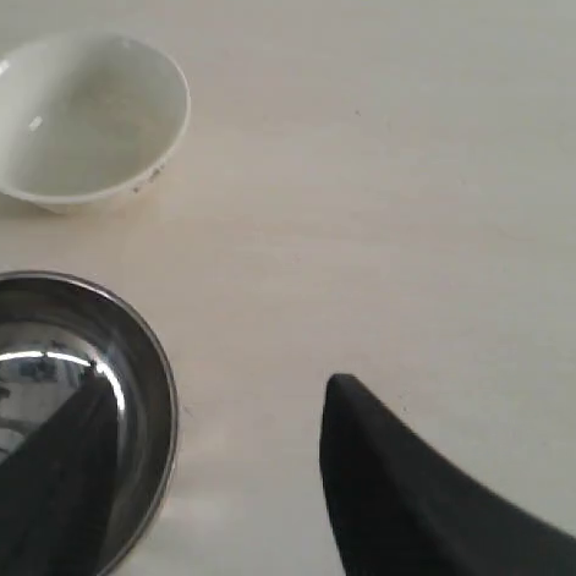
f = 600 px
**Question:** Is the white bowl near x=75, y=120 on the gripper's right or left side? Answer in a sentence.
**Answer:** Relative to the gripper, the white bowl is on the left.

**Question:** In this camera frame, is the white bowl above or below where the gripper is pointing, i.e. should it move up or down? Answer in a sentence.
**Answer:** From the wrist cam's viewpoint, getting the tool on the white bowl means going up.

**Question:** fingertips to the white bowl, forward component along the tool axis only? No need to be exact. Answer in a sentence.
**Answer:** The remaining forward travel before the fingers are even with the white bowl is 308 millimetres.

